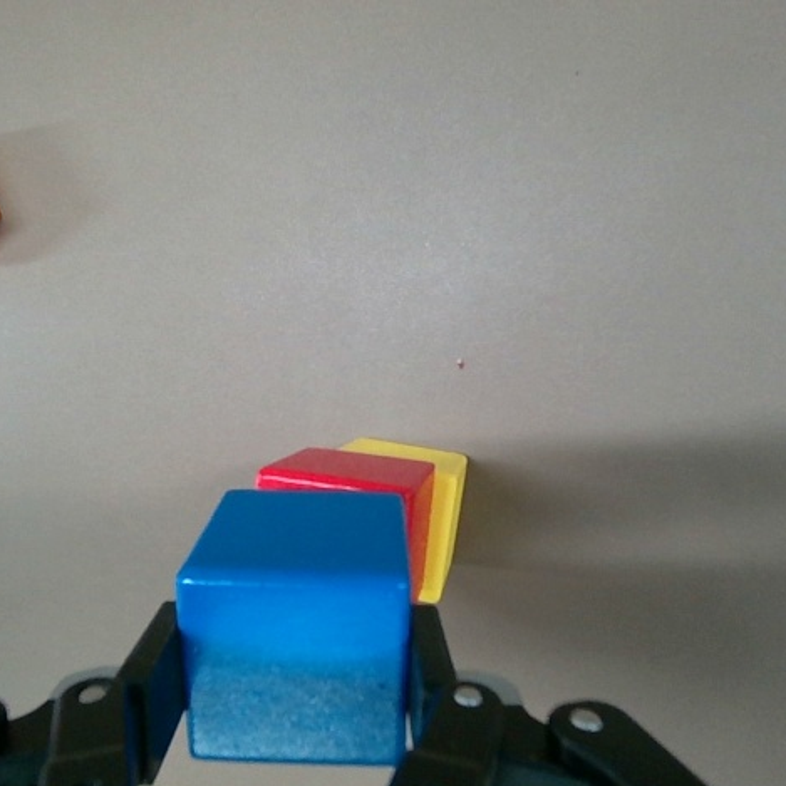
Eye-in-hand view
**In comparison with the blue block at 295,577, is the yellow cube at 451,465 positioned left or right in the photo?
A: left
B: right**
B

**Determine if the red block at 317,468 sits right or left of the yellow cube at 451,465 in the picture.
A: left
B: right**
A

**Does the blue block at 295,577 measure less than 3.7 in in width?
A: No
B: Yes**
B

